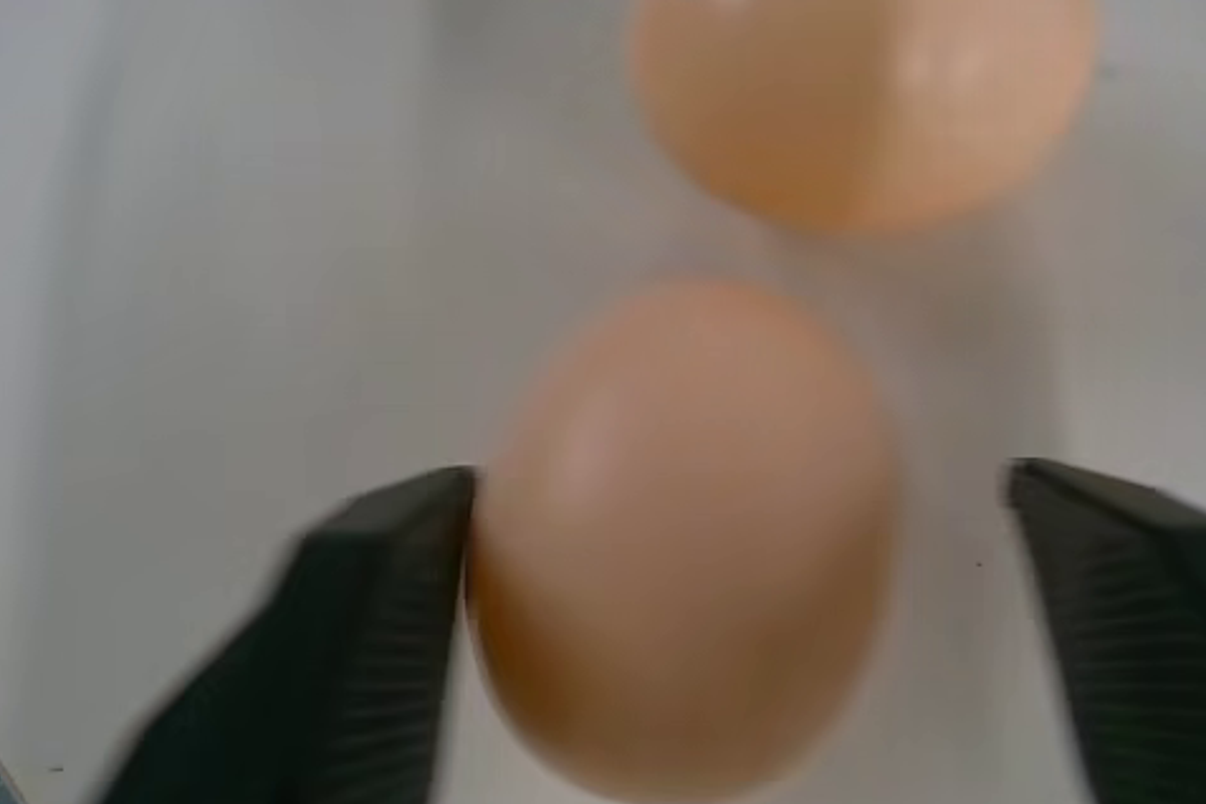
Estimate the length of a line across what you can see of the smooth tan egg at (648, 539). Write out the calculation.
True span: about 3.8 cm
Opposite edges: (474, 524), (892, 562)
Span in the image = sqrt((892 - 474)^2 + (562 - 524)^2) = 420 px
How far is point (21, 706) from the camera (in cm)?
13.2
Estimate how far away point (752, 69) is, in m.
0.103
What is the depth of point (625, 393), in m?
0.086
